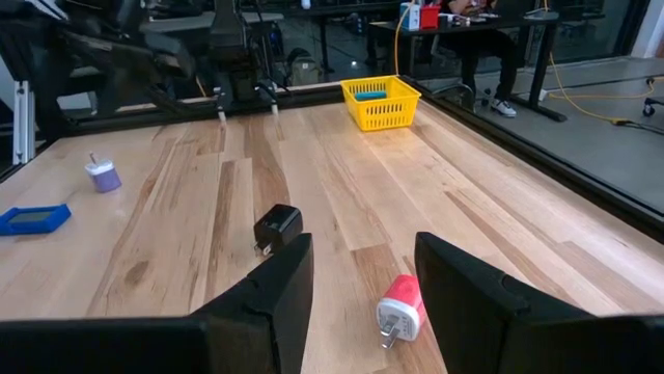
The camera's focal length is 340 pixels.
- If the red-white plug near (399, 310) and the black plug near (277, 228) traded places, would the red-white plug near (399, 310) end up to the right or left of the black plug near (277, 228)?
- Left
- If a person has spotted the black plug near (277, 228), is looking leftward in the picture the right advice for finding the red-white plug near (399, 310)?
- No
